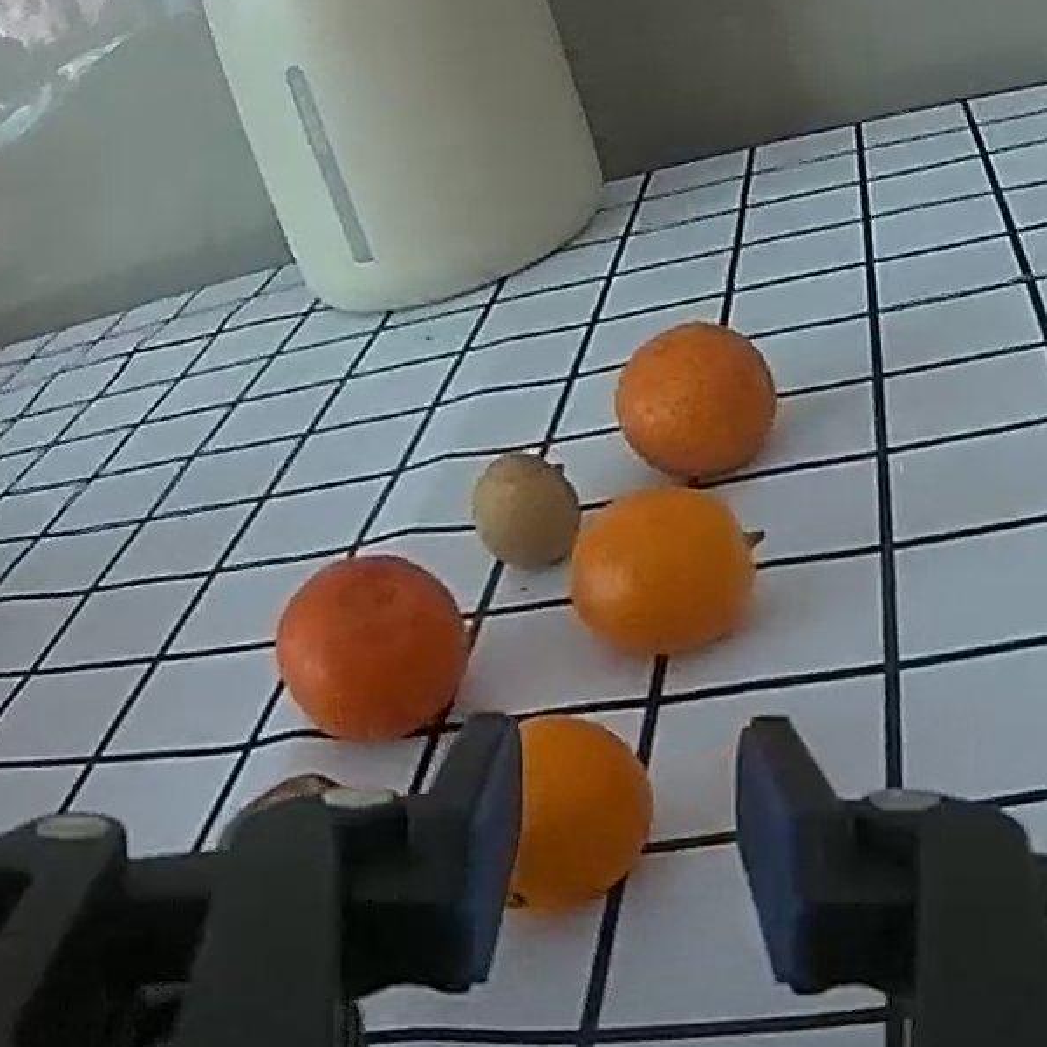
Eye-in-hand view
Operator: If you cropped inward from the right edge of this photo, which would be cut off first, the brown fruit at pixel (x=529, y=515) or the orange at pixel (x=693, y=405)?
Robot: The orange.
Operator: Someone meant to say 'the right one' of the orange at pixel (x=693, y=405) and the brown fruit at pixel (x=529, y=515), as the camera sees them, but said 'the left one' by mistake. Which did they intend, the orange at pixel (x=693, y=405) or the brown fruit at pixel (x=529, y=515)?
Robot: The orange.
